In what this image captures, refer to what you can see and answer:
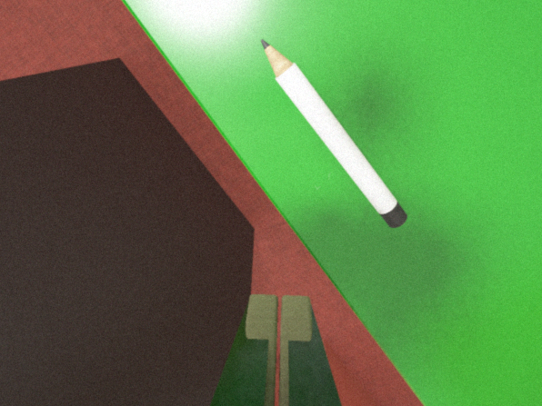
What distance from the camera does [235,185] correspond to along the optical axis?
1204 mm

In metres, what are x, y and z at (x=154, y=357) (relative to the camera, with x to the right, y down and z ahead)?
(-0.161, 0.213, 0.545)

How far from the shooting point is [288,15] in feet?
0.628

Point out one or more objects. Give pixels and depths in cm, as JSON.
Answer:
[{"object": "marker", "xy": [335, 136], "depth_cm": 20.4}]

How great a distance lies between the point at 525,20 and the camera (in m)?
0.194

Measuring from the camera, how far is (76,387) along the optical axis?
1.374 feet

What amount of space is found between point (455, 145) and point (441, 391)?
0.631ft

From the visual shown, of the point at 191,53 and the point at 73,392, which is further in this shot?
the point at 73,392

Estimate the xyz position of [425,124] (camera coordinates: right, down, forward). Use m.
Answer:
(0.084, -0.043, 0.214)

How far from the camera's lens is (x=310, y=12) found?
0.191m

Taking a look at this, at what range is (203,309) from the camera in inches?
28.56

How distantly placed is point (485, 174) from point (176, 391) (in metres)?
0.494

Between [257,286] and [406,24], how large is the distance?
1.228m

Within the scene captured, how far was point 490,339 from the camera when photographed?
0.908 ft

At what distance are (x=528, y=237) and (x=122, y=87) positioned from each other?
3.064ft

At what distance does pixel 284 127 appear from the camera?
214mm

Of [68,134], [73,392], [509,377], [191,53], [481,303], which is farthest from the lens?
[68,134]

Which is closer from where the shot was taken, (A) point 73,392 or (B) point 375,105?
(B) point 375,105
